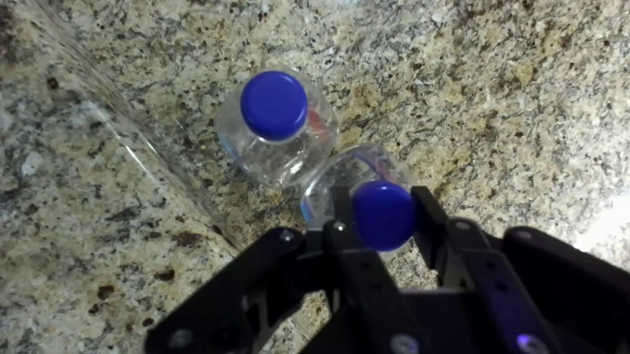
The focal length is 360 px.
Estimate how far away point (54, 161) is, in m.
0.211
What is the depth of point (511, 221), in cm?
35.1
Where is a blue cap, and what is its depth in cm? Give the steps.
Pixel: (274, 103)
Edge pixels: (273, 71), (273, 140)
Size in the image = 140 - 71 = 69 px
Real size: about 3.0 cm
Depth = focal length * real size / size in the image = 360 * 3.0 / 69 = 15.7 cm
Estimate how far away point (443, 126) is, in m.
0.350
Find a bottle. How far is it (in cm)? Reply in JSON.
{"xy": [276, 127], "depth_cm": 15.6}
